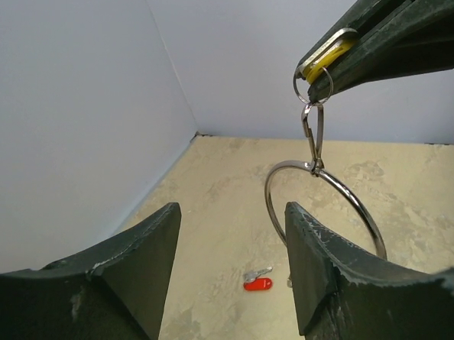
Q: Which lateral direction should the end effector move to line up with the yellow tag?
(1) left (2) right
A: (2) right
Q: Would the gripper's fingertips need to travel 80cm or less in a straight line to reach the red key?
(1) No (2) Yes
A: (2) Yes
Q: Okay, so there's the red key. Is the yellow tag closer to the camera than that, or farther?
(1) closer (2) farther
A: (1) closer
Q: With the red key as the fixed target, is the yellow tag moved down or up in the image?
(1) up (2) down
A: (2) down
